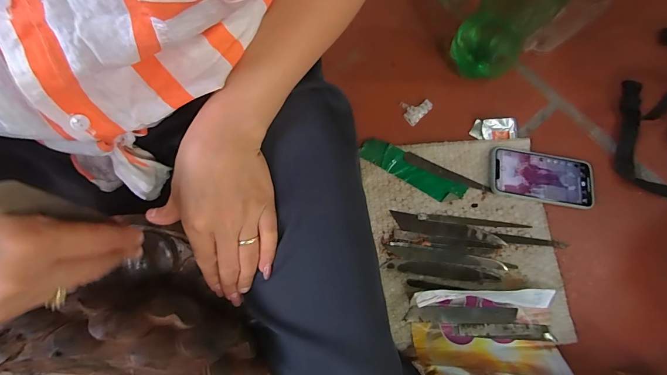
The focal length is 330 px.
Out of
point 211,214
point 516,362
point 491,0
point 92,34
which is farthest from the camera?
point 491,0

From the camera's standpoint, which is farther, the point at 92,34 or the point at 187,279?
the point at 187,279

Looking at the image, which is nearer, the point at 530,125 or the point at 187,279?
the point at 187,279

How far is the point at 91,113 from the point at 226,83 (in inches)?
3.72

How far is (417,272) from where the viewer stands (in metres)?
0.469

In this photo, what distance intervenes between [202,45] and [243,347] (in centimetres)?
23.8

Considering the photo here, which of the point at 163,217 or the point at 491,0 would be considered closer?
the point at 163,217

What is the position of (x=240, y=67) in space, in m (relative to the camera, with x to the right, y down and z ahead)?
(-0.074, -0.094, 0.258)

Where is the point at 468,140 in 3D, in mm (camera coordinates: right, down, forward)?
(216, -76, 526)

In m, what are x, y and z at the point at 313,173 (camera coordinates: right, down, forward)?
(-0.017, -0.012, 0.280)

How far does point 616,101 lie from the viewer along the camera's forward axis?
55.7 cm

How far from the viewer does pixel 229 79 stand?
0.255 m

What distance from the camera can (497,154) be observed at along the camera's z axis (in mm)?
511

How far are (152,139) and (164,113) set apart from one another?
68 millimetres

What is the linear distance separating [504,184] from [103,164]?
1.678 feet

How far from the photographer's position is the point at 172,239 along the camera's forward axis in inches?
11.40

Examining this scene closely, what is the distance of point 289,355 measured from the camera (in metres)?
0.273

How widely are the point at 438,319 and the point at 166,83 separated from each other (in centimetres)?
42.6

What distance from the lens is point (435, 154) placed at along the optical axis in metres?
0.519

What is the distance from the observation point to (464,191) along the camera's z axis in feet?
1.654

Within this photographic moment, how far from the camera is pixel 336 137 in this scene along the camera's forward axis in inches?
12.37

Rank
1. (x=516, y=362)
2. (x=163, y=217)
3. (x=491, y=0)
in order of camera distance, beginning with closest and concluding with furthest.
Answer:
(x=163, y=217)
(x=516, y=362)
(x=491, y=0)

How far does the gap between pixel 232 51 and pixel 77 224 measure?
6.31 inches
